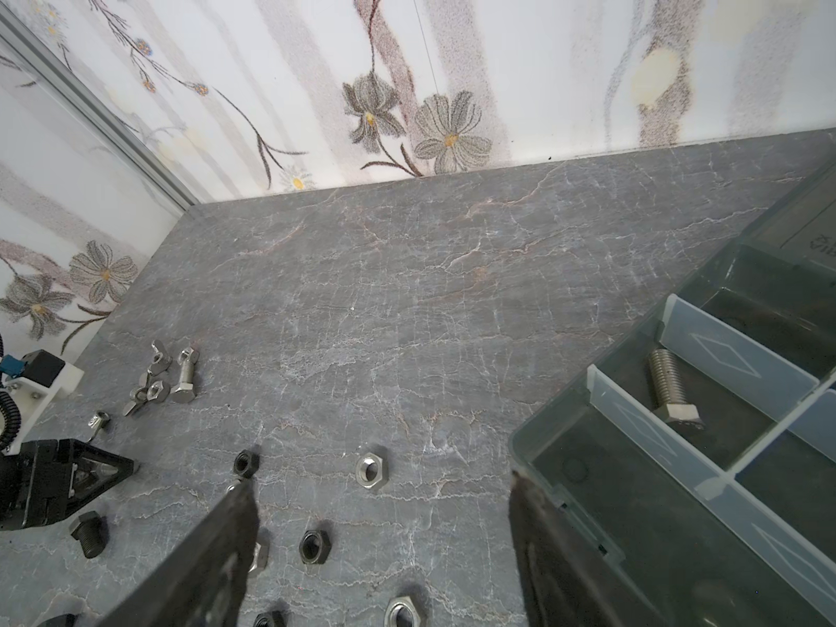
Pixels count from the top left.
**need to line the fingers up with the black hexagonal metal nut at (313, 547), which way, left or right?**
left

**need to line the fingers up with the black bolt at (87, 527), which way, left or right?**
left

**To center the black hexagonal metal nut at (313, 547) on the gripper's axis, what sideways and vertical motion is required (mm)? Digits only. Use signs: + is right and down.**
-51, 200

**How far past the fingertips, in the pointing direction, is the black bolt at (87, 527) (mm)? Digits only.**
170

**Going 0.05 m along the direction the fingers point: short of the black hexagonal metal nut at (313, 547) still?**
Yes

